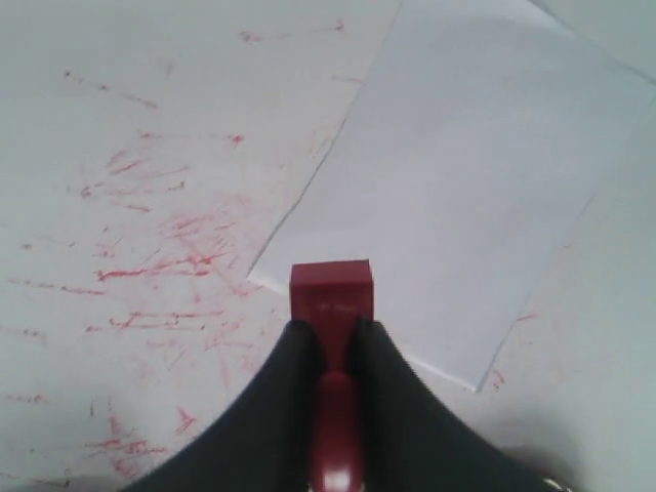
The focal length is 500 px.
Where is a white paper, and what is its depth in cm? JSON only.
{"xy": [488, 123], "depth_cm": 20.8}
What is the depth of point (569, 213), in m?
0.212
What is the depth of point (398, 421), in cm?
7.6
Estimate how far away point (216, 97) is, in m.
0.207
